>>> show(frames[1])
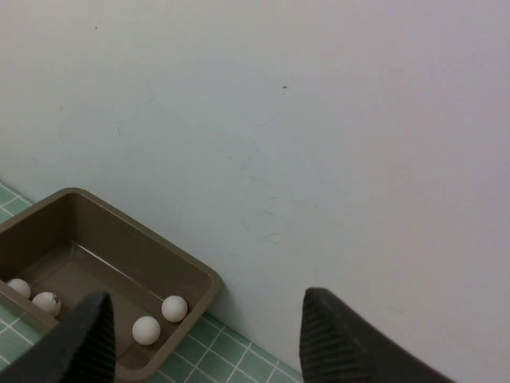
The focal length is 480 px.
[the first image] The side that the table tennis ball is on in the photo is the left.
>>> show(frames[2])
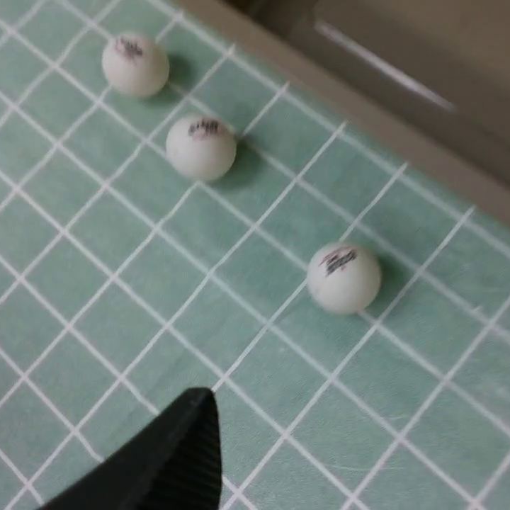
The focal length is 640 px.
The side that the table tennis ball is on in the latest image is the right.
